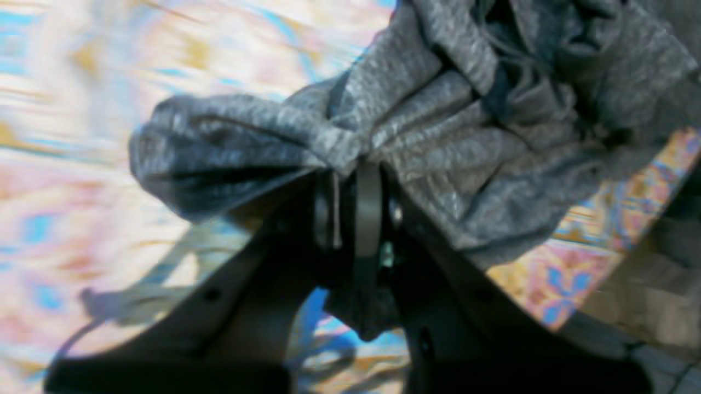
* **the spot at (137,208)/the spot at (481,105) farther from lens:** the spot at (481,105)
* **the t-shirt at (449,126) depth value:** 15.9 centimetres
* **distance from camera to the spot at (33,138):** 11.6 centimetres
* **the spot at (472,239) camera depth:** 17.6 centimetres
